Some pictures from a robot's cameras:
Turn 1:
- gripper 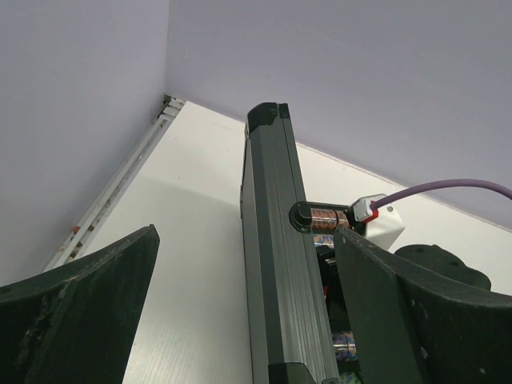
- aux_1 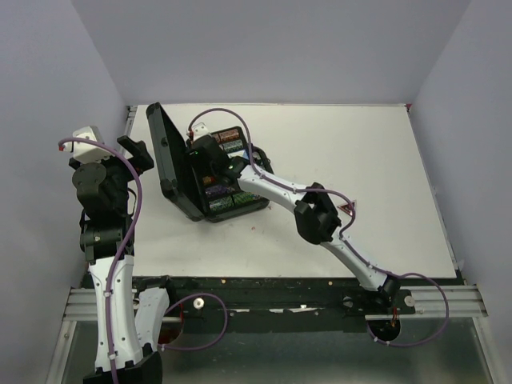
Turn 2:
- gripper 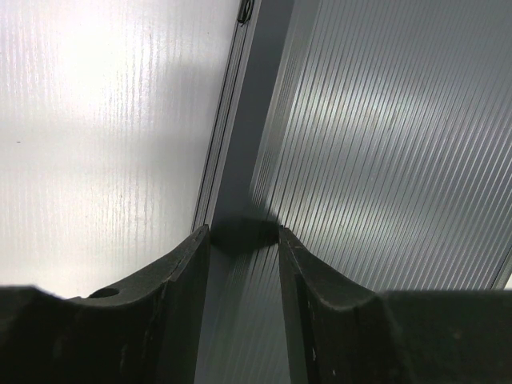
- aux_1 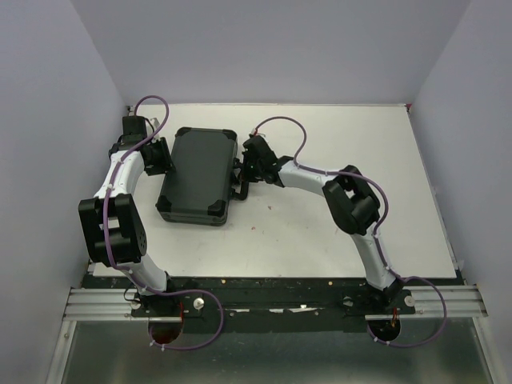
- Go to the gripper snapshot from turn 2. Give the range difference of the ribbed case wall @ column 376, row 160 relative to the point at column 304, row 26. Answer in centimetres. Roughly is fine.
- Close to 3 cm.
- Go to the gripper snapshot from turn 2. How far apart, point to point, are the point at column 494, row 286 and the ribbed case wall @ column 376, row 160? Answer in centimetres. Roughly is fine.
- That's roughly 13 cm.
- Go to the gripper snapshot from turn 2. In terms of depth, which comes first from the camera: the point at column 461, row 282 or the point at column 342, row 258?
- The point at column 342, row 258, I think.
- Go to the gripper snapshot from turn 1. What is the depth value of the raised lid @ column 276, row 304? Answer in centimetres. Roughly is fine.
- Roughly 24 cm from the viewpoint.
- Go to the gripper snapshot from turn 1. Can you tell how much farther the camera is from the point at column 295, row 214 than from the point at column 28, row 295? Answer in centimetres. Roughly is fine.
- I'd say 21 cm.
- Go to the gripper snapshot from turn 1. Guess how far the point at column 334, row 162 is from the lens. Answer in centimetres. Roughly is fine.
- Estimated at 73 cm.
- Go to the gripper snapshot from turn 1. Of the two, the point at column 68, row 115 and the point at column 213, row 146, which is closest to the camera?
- The point at column 68, row 115 is closest.
